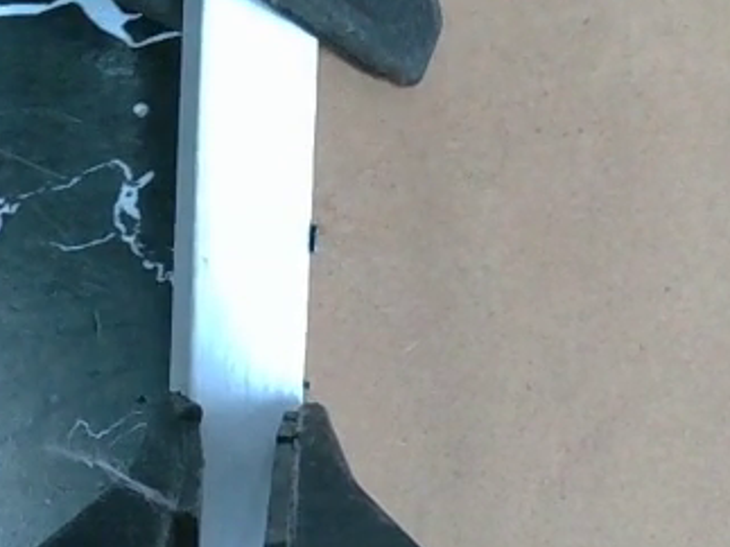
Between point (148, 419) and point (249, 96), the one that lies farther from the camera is point (148, 419).
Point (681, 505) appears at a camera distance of 21 centimetres.
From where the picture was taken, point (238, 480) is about 14 centimetres away.
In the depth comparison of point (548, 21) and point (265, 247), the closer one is point (265, 247).
